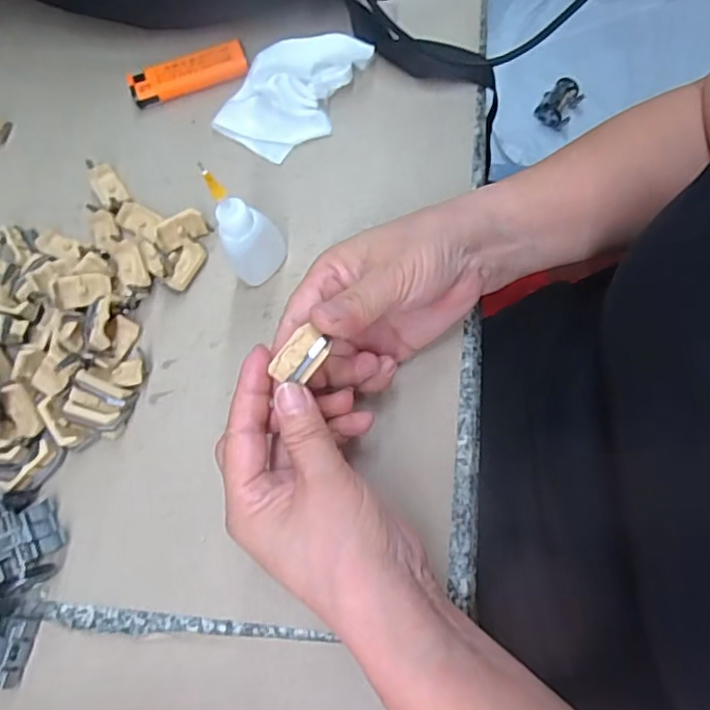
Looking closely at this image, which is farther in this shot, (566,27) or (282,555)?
(566,27)

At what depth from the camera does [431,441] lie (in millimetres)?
331

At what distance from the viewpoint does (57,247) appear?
1.241 feet

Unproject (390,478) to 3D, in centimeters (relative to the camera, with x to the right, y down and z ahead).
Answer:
(2.0, 6.8, 32.6)

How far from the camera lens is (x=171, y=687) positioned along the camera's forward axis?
30.5 centimetres

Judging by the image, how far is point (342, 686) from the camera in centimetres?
30.0

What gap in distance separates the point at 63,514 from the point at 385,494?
178 millimetres

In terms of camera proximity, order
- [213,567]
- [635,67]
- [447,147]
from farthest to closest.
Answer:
[635,67] > [447,147] > [213,567]

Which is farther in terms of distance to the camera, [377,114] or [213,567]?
[377,114]

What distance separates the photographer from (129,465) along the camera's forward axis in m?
0.342

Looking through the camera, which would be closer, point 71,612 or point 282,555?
point 282,555

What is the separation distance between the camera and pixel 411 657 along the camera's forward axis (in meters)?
0.232

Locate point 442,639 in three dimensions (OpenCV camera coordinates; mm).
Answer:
(36, 117, 240)

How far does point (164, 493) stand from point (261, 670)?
107 millimetres

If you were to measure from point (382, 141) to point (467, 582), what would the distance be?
27.6 centimetres

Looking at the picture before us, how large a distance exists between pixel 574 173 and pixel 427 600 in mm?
243

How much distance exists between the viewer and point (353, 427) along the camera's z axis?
0.286m

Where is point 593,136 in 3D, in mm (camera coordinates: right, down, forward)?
(146, -134, 352)

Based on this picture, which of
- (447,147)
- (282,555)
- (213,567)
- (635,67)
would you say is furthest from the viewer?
(635,67)

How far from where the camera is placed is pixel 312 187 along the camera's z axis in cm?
38.2

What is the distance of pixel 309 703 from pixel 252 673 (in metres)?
0.033

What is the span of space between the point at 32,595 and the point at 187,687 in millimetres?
99

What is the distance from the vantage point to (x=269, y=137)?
390 millimetres
